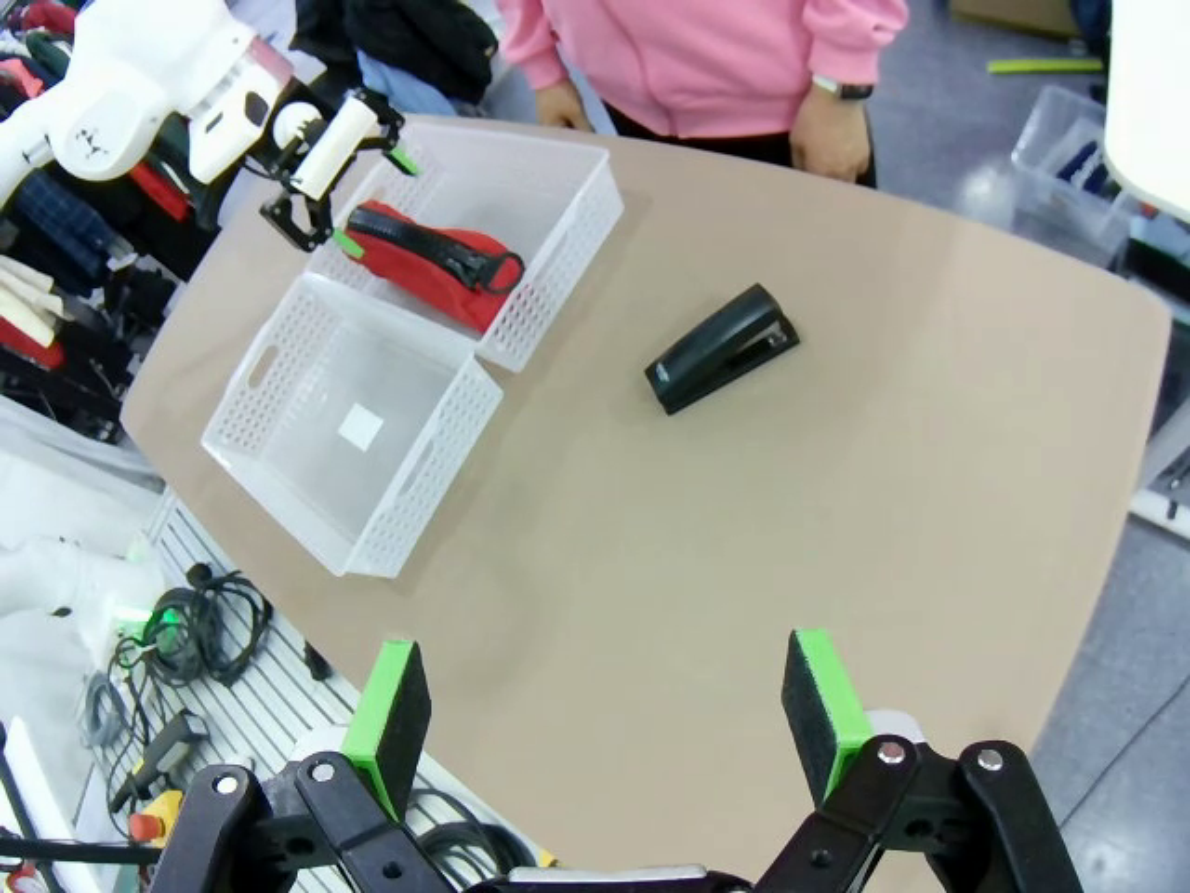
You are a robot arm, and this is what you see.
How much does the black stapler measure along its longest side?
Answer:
11.0 cm
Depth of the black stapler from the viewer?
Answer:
47.4 cm
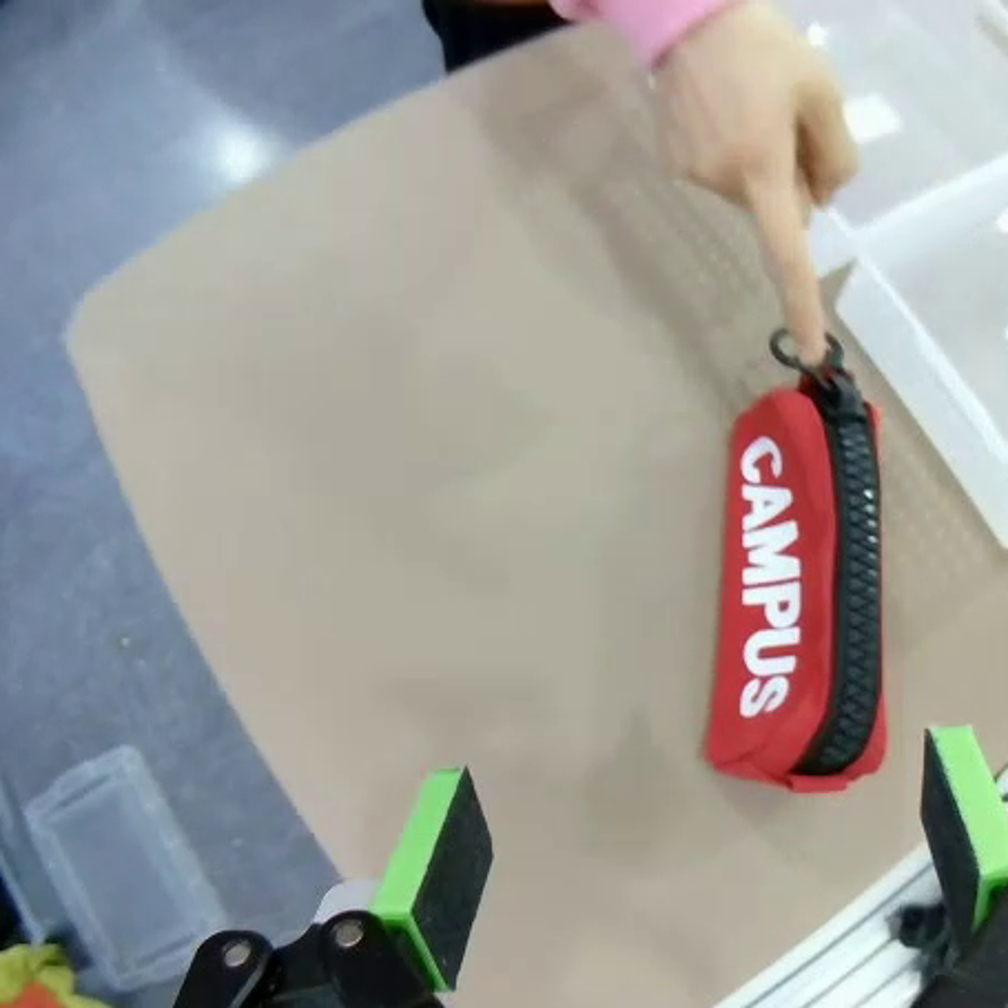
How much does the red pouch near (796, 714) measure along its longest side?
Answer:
19.8 cm
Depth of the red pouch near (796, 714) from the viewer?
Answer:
35.4 cm
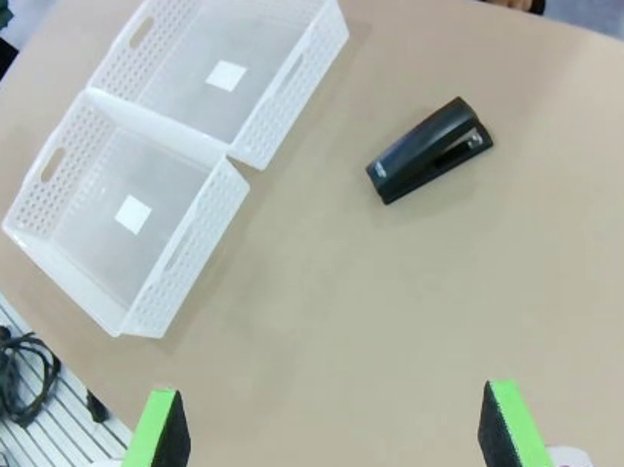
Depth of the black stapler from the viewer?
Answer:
47.4 cm
